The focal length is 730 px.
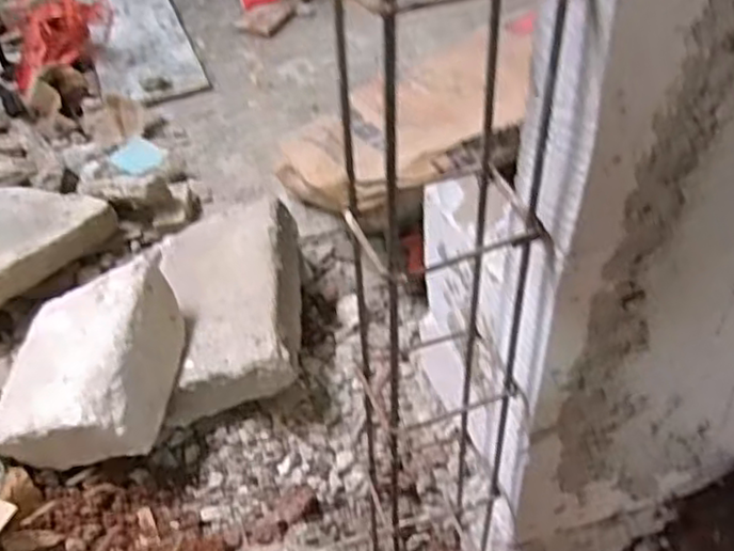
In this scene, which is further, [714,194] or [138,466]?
[138,466]

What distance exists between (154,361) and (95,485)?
0.163m

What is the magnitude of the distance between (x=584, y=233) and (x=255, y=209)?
0.656 m

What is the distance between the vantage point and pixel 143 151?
1.342 metres

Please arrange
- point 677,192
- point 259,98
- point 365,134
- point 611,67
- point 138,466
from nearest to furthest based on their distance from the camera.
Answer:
1. point 611,67
2. point 677,192
3. point 138,466
4. point 365,134
5. point 259,98

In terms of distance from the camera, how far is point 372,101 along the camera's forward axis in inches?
45.15

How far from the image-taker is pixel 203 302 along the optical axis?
0.968 m

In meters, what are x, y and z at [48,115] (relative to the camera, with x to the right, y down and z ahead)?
(-0.645, -0.323, 1.460)

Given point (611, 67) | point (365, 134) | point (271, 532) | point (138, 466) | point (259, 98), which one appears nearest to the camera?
point (611, 67)

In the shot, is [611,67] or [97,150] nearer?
[611,67]

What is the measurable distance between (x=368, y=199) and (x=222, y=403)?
323 mm

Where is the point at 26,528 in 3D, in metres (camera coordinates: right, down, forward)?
(-0.383, 0.284, 0.810)

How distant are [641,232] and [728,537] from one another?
1.513 feet

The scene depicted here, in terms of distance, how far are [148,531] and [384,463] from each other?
28.6cm

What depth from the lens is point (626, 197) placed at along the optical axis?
0.447m

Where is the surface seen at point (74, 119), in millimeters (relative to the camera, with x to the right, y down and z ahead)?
(-595, -318, 1466)

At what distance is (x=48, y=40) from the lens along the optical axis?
1.608 m

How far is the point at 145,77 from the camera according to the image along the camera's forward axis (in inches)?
59.62

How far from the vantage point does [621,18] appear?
1.186ft

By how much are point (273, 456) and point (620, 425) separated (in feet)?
1.459

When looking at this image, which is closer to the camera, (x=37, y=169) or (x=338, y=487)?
(x=338, y=487)

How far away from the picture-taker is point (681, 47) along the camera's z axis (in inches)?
15.07

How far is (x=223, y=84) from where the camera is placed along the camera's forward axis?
1.539m
